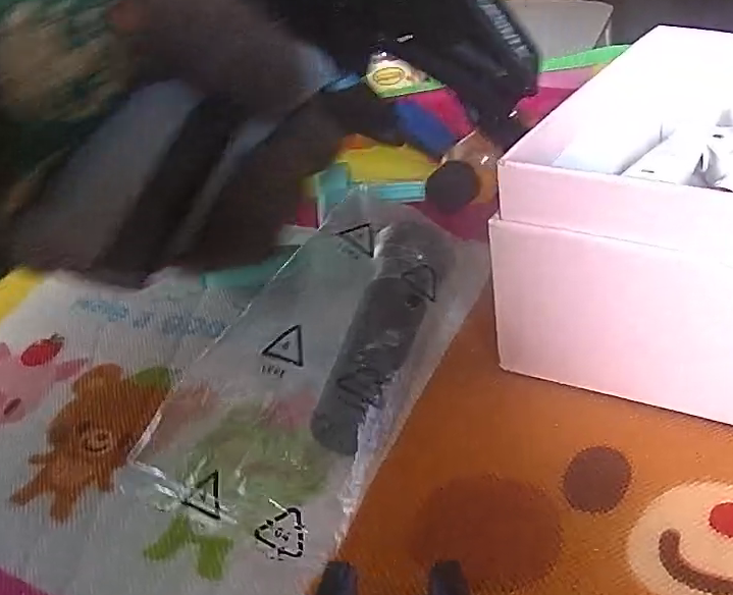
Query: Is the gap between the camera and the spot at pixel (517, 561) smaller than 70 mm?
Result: no
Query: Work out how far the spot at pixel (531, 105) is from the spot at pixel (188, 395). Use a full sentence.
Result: As the crow flies, the spot at pixel (531, 105) to the spot at pixel (188, 395) is 283 mm.
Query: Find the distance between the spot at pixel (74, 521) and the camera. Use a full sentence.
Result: The photo places the spot at pixel (74, 521) at a depth of 200 mm.
